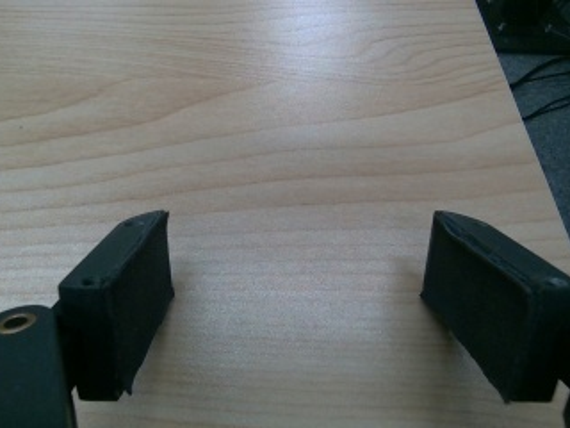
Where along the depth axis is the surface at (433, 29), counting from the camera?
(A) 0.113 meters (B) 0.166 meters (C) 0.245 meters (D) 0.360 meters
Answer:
(B)
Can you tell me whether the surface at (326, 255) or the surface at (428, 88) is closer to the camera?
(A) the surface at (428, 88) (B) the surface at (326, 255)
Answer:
(B)
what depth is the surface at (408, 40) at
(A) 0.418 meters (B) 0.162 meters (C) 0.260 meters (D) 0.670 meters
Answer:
(B)
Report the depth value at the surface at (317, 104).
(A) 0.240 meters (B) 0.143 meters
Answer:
(B)
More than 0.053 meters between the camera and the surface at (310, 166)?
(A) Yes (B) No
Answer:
(A)
